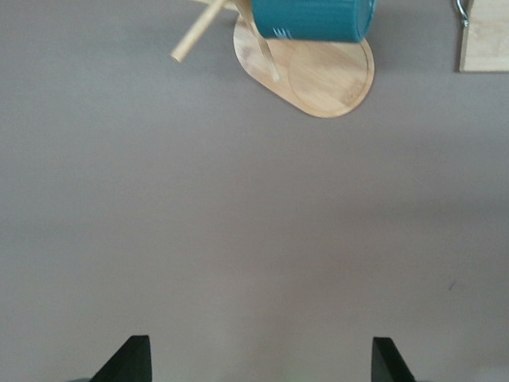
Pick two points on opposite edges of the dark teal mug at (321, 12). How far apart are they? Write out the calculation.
True size ~ 11.2 cm
Edges: (254, 12), (373, 12)
Size in pixels = 373 - 254 = 119 px
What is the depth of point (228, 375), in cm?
73.2
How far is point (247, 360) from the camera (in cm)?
72.1
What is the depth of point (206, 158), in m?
0.611
